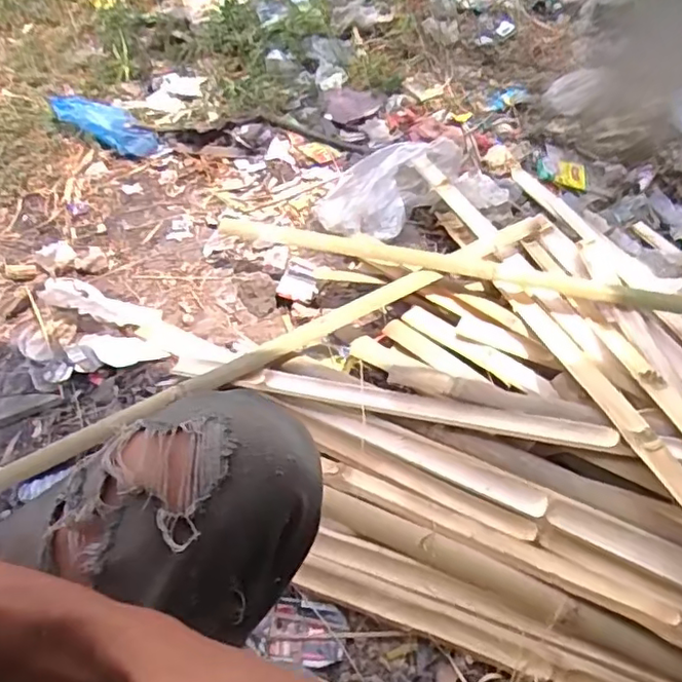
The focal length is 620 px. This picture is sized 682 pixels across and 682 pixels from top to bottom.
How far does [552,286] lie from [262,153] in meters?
0.695

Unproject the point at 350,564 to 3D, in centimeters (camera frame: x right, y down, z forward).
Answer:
(1.2, 27.6, 77.0)

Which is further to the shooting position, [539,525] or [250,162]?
[250,162]

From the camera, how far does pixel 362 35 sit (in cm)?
165.3

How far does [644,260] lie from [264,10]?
3.766 feet

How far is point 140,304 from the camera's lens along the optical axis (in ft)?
3.495

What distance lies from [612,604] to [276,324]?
2.105 feet

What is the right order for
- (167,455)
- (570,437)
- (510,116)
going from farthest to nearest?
(510,116) → (570,437) → (167,455)

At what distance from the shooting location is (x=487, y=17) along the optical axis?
5.677ft

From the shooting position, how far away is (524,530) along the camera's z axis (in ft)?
2.483

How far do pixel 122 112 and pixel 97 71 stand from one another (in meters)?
0.204

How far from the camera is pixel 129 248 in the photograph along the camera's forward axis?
3.751 feet

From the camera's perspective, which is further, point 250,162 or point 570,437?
point 250,162

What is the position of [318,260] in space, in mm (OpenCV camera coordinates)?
(-41, -148, 1144)

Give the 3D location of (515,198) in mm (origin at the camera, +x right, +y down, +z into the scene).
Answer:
(366, -299, 1310)

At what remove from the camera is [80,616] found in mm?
298

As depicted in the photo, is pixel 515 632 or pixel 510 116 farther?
pixel 510 116

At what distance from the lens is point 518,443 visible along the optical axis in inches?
32.09

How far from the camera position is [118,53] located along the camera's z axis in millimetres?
1392

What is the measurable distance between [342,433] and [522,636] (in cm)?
32.8

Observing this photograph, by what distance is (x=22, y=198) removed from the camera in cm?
117.4

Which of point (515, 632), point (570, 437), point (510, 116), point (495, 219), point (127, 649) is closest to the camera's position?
point (127, 649)

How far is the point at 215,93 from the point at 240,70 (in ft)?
0.346
